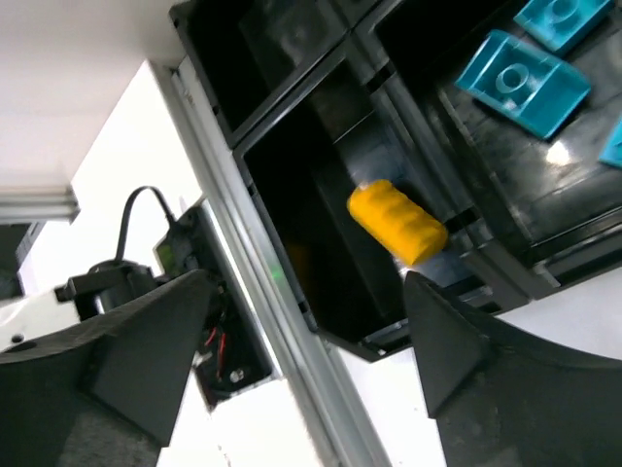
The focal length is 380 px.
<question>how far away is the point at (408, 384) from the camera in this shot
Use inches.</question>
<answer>Around 11.7in</answer>
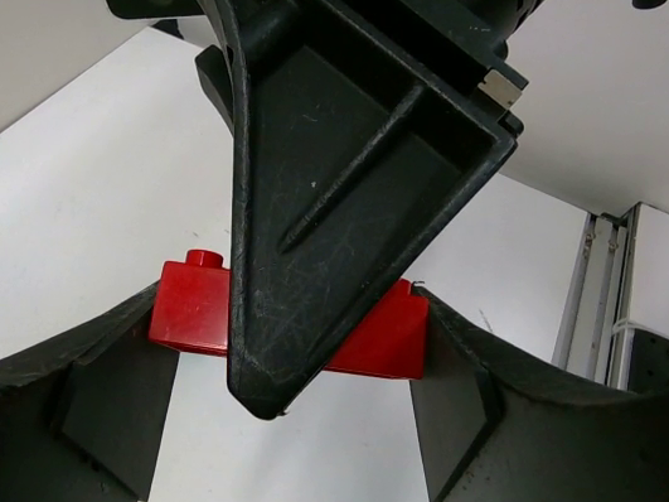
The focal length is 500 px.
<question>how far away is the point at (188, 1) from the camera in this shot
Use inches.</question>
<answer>Around 7.1in</answer>
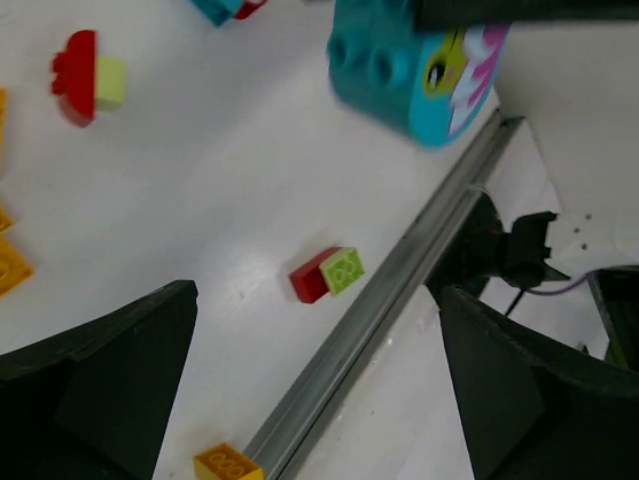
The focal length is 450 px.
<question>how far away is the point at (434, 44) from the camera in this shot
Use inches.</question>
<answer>Around 4.5in</answer>
